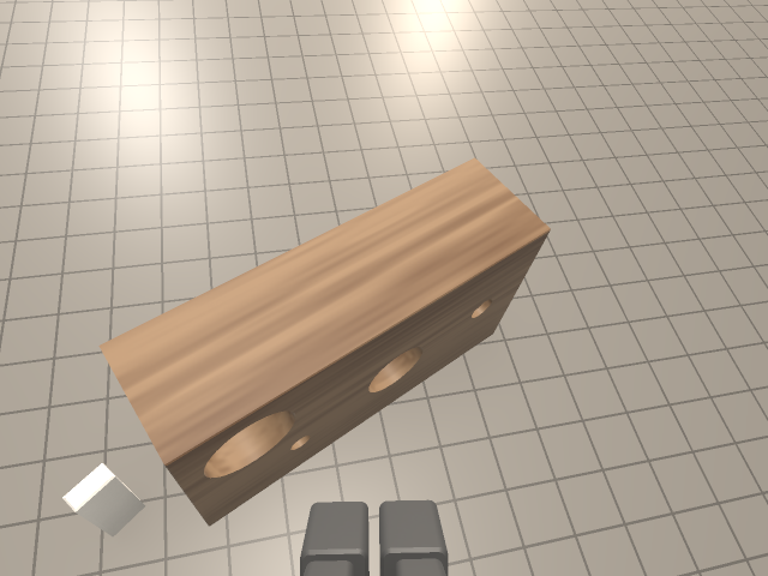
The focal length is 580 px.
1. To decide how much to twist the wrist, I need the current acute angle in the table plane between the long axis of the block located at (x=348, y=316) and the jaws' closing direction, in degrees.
36
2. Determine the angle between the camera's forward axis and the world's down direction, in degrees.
34
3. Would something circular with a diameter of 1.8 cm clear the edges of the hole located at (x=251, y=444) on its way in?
yes
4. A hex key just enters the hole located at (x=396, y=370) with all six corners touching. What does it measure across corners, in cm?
3.1
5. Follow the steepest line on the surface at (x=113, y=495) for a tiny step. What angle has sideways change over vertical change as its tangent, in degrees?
0
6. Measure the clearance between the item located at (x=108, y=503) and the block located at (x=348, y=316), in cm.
1.8
